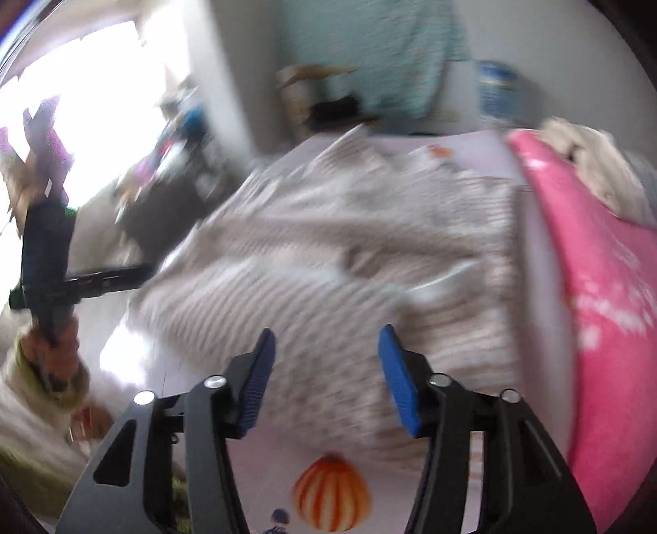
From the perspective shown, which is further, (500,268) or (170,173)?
(170,173)

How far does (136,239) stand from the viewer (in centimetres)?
121.1

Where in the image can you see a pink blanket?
[607, 308]

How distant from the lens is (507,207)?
25.0cm

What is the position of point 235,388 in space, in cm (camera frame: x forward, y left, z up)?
(7.3, 3.0, -3.9)

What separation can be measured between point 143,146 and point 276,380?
272.0 cm

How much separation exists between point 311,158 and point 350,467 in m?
0.594

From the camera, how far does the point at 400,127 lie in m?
1.541

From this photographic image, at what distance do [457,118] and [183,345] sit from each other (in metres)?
1.927

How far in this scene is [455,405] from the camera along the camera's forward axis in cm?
5.8

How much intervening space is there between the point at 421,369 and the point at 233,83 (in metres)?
1.742

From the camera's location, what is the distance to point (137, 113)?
1.607 meters

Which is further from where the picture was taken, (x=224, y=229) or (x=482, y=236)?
(x=224, y=229)

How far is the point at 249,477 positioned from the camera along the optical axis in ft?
0.488

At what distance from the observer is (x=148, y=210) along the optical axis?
1.181 metres

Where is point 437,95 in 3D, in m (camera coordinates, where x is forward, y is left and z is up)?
(1.300, -0.756, 1.192)

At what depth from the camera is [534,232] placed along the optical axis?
0.232m

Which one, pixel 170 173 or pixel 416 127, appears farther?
pixel 416 127
